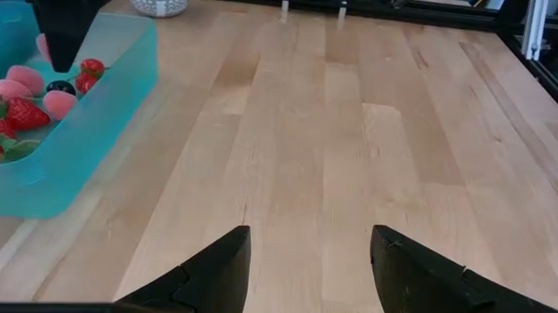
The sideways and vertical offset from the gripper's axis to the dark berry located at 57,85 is 25.1 cm left and 3.6 cm up.
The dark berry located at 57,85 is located 36.8 cm from the end effector's fingertips.
